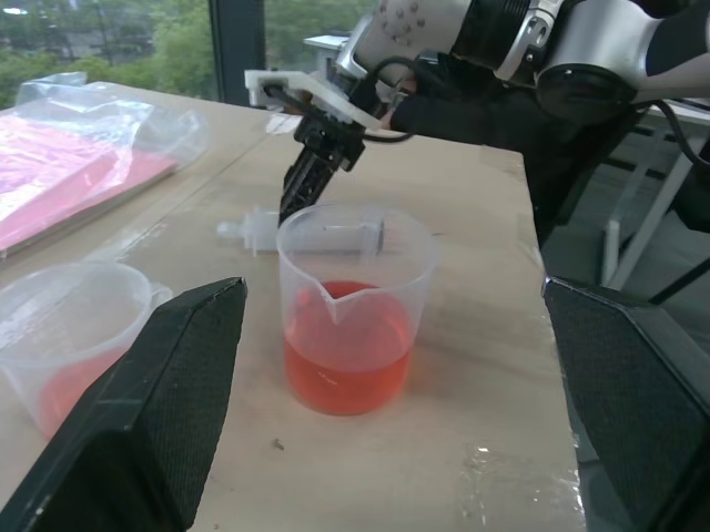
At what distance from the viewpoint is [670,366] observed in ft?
0.206

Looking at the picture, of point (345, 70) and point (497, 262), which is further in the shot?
point (497, 262)

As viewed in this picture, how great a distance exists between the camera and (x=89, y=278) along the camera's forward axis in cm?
23.7

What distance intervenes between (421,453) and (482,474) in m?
0.035

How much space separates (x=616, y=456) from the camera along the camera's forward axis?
7.2 centimetres

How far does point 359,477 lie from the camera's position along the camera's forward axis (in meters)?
0.236

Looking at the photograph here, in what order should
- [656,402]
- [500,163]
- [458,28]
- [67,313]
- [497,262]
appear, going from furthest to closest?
1. [500,163]
2. [497,262]
3. [458,28]
4. [67,313]
5. [656,402]

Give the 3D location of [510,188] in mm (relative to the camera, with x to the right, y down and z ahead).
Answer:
(196, -98, 545)

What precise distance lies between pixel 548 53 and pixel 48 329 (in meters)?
0.351

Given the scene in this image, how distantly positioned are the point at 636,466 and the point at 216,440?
0.070 metres

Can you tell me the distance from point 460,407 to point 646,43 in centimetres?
25.6

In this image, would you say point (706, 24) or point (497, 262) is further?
point (497, 262)

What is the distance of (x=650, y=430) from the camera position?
6.5cm

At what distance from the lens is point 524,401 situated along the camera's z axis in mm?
284

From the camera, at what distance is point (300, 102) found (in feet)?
1.062

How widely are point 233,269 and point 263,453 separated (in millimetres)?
175

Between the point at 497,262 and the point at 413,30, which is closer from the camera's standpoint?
the point at 413,30

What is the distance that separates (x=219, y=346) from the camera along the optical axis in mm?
82

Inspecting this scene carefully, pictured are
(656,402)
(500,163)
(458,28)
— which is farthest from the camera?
(500,163)

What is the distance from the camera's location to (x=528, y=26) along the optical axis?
284 mm

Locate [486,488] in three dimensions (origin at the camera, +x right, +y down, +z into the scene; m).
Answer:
(0.072, 0.120, 0.236)

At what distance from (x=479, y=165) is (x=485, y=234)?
0.198 m

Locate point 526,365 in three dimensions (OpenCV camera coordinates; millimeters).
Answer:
(122, 70, 309)
